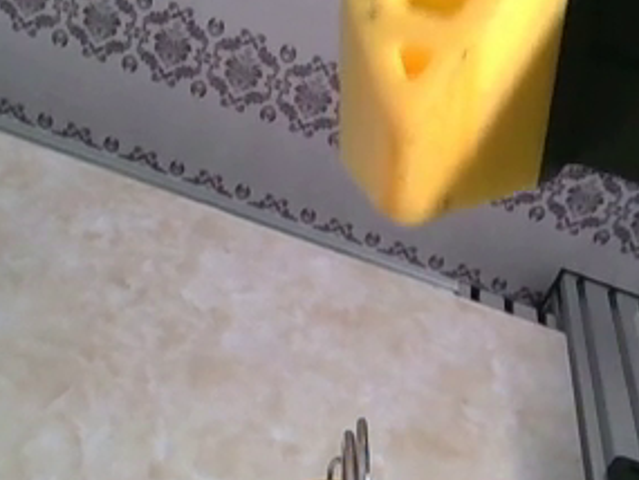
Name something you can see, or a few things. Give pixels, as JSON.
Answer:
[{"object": "thin wire ring", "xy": [359, 474]}]

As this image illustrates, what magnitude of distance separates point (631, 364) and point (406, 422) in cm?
22.4

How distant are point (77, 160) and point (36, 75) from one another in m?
0.118

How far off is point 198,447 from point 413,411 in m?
0.147

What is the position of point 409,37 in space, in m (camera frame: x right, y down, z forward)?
(0.012, -0.028, 0.119)

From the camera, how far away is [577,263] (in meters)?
0.749

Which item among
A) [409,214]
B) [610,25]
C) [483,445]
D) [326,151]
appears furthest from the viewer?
[326,151]

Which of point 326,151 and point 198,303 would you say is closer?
point 198,303

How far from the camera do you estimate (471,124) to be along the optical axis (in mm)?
125

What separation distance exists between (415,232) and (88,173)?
0.277m

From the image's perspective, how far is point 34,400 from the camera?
47.9 cm

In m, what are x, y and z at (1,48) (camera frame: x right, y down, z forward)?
(-0.262, -0.158, 0.731)

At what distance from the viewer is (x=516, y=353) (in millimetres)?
646

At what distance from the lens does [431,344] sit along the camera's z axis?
0.621m

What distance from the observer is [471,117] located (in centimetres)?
12.4

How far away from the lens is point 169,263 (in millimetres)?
605

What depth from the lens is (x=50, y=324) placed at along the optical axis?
0.527 meters
